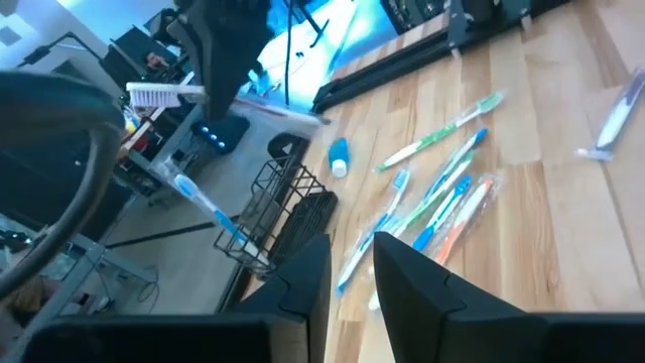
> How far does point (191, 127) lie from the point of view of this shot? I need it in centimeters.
Approx. 357.8 cm
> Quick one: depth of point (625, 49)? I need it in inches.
Approx. 14.0 in
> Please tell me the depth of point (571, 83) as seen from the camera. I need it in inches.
Approx. 14.6 in
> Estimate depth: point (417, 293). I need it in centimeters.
Approx. 6.9 cm
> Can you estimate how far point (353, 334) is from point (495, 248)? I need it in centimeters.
Approx. 16.5 cm
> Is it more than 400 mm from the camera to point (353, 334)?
No
